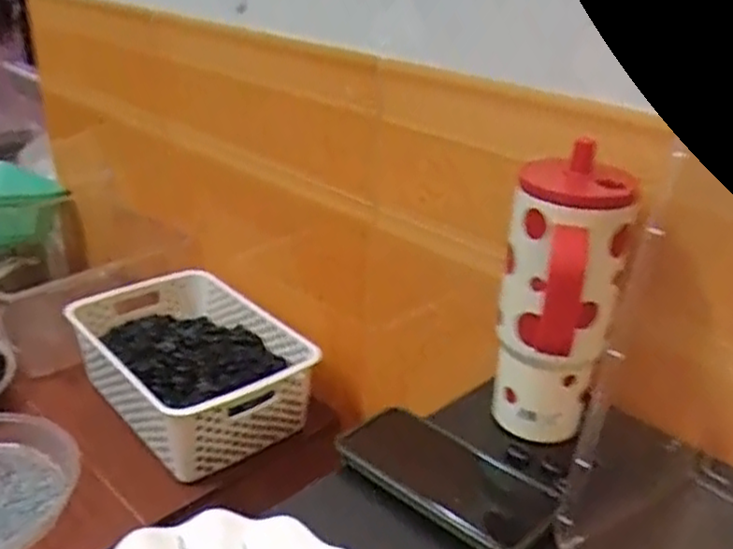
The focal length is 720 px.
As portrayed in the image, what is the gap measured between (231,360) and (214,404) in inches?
5.29

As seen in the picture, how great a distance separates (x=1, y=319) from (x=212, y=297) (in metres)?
0.30

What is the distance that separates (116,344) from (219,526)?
0.53 meters

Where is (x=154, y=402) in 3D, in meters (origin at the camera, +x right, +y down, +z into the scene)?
(-0.240, 0.146, 0.815)

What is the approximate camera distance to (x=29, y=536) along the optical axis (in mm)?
736

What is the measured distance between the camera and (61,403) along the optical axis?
1.02 m

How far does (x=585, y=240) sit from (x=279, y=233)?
29.31 inches

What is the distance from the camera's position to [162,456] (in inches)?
32.36

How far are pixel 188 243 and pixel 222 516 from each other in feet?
2.34

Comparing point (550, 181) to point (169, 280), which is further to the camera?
point (169, 280)

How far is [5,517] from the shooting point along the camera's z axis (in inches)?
30.00

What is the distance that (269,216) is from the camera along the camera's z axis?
1142 mm

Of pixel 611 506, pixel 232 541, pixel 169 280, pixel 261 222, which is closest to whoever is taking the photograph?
pixel 232 541

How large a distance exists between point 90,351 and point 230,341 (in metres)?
0.17

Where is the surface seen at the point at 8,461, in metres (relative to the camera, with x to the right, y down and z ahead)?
(-0.416, 0.218, 0.837)

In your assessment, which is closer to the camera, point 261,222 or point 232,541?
point 232,541

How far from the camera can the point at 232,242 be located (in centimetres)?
115.8

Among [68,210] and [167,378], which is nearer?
[167,378]

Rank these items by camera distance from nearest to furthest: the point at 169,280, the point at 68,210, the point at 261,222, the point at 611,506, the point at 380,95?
the point at 611,506 < the point at 380,95 < the point at 169,280 < the point at 261,222 < the point at 68,210

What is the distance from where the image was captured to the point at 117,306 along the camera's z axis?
1.01m

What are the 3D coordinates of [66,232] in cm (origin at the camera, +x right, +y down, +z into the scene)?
(-59.7, -8.3, 143.2)

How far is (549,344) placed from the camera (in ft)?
1.61

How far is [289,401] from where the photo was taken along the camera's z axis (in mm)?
876
